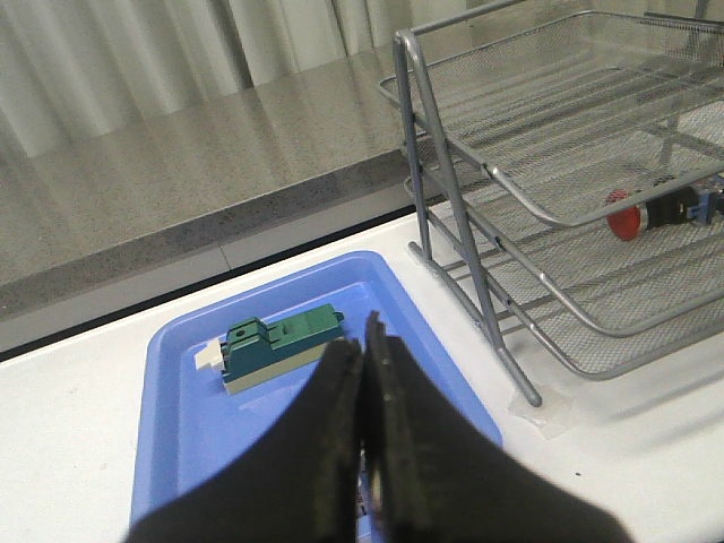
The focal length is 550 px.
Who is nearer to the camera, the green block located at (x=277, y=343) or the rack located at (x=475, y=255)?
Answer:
The rack.
